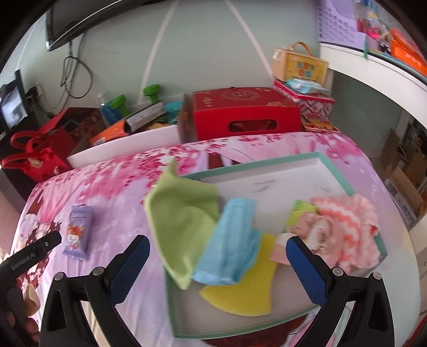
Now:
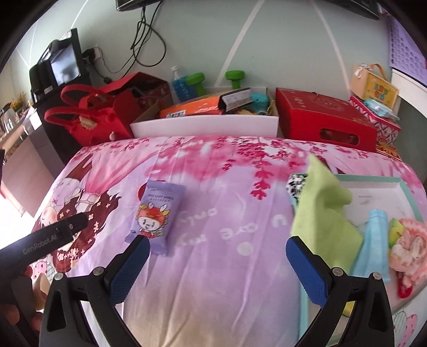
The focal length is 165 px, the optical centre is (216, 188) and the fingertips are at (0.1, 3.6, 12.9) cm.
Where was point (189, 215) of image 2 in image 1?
[99, 228]
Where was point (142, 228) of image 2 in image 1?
[69, 243]
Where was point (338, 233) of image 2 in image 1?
[195, 228]
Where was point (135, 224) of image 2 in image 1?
[66, 240]
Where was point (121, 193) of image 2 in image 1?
[62, 220]
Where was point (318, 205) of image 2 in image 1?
[157, 207]
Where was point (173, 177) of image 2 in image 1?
[92, 199]
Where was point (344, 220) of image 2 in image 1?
[205, 215]
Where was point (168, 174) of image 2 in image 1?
[89, 198]
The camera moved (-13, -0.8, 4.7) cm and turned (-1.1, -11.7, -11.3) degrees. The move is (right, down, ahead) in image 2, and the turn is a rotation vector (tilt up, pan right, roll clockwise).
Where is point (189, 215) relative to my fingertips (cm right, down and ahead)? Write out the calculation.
Same point in image 1: (99, 228)
Lens distortion: too large to triangulate
Estimated depth ≈ 22.8 cm
Right of the camera ≈ -3.9 cm
Down from the camera ≈ 3.9 cm
Offset = (right, down, depth) - fingertips = (-3.9, 3.9, 22.8) - (0.1, 3.6, 12.9) = (-4.0, 0.3, 9.9) cm
Would closing now pinch that exact spot? no
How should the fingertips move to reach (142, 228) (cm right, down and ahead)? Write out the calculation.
Same point in image 1: (69, 243)
Lens distortion: too large to triangulate
Estimated depth ≈ 19.4 cm
Right of the camera ≈ -9.6 cm
Down from the camera ≈ 5.2 cm
Offset = (right, down, depth) - fingertips = (-9.6, 5.2, 19.4) - (0.1, 3.6, 12.9) = (-9.7, 1.6, 6.5) cm
Would closing now pinch that exact spot? no
